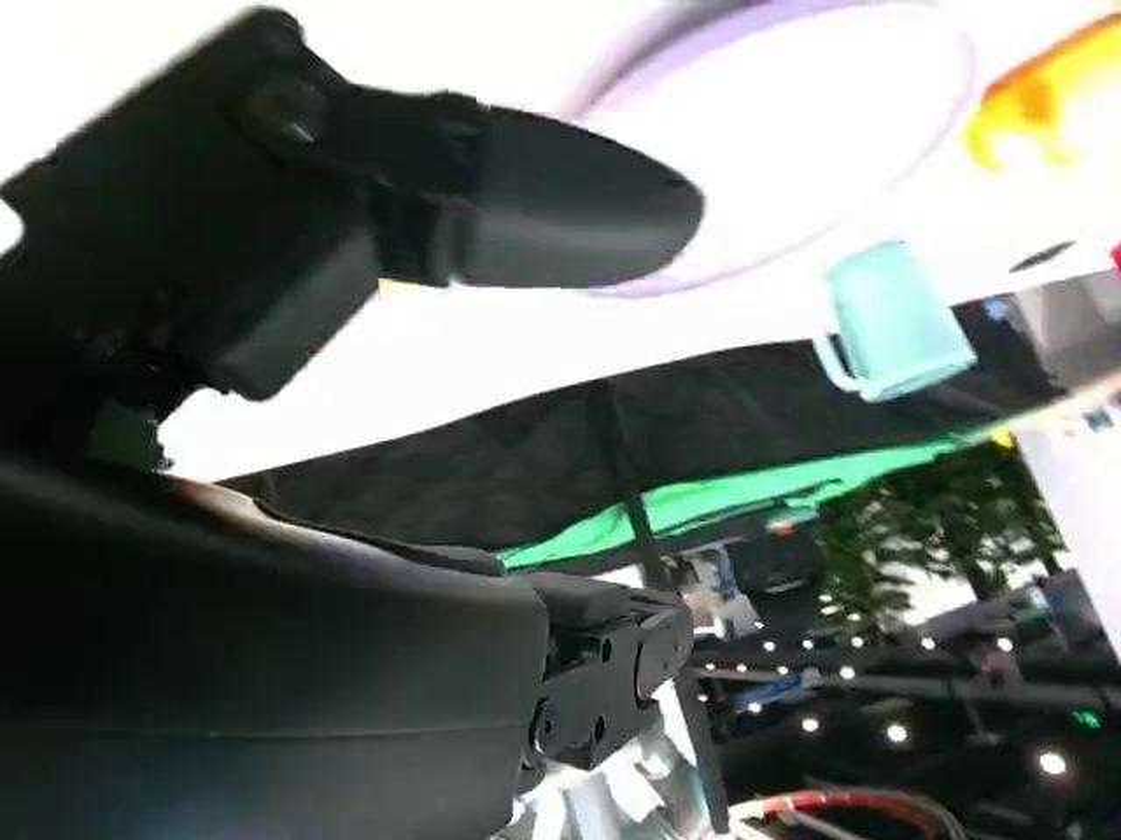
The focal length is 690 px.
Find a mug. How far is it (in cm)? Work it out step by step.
Position in the image: (892, 322)
Edge pixels: (819, 356), (943, 294)
Size in pixels = √((943 - 819)² + (356 - 294)²) = 139 px
Physical size ≈ 9.3 cm
Distance from the camera = focal length × physical size / size in pixels = 690 × 9.3 / 139 = 46.2 cm
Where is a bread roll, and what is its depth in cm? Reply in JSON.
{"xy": [1051, 105], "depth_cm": 30.5}
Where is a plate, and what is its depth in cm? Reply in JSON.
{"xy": [789, 123], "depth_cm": 29.4}
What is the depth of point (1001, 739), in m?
4.180
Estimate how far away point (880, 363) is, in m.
0.467
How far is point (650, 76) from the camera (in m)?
0.227
